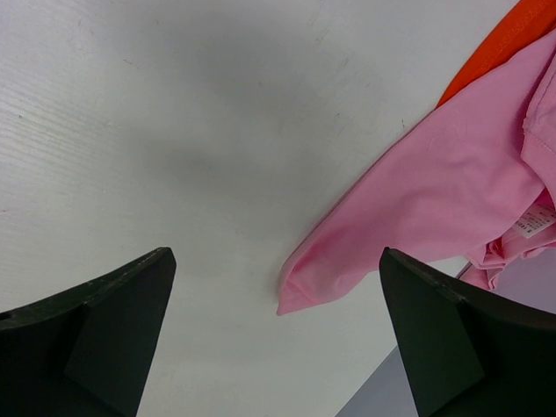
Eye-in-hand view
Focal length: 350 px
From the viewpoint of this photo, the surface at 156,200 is 20.8 cm away.
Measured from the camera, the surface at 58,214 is 19.2 cm away.
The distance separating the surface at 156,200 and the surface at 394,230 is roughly 16.4 cm.
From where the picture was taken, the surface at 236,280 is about 26.0 cm away.
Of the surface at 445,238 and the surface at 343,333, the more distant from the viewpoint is the surface at 343,333.
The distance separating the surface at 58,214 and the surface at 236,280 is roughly 12.6 cm.
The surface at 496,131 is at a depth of 25.5 cm.
